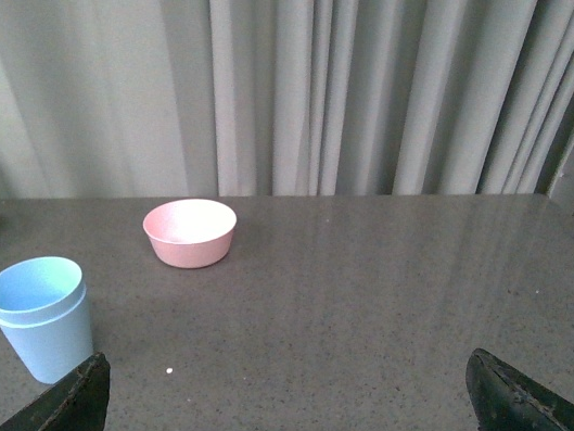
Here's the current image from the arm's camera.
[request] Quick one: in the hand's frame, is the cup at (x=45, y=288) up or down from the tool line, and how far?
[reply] Down: 149 mm
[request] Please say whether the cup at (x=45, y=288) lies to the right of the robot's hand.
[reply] Nope
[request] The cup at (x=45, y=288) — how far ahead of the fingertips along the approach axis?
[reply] 260 mm
